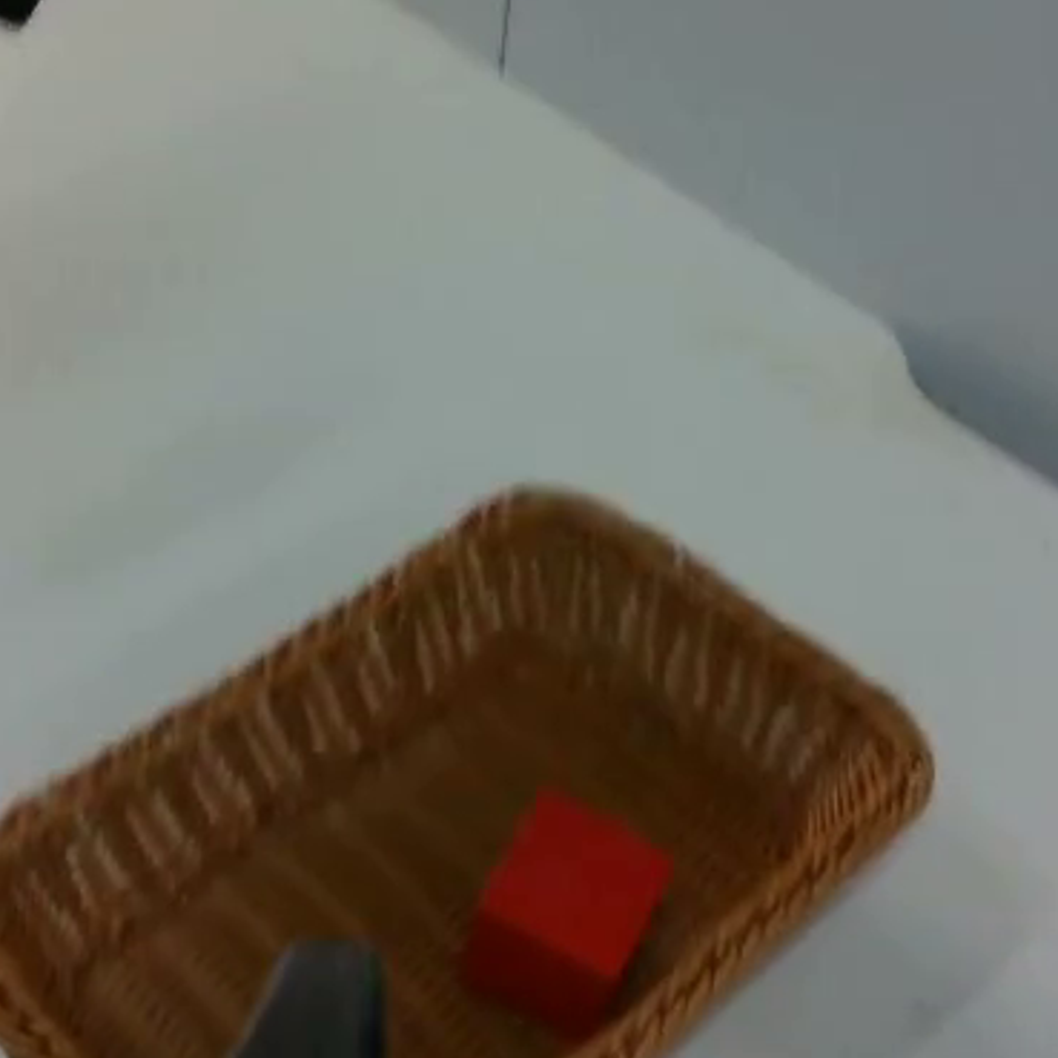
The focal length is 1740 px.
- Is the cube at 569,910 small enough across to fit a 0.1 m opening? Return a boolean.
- True
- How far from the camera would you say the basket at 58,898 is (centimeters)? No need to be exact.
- 57 cm, roughly.
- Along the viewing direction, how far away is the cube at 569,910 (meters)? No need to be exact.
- It's roughly 0.54 m from the lens.
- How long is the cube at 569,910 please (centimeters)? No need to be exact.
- Around 7 cm, longest side.
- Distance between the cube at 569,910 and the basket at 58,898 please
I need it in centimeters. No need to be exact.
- I get 17 cm.
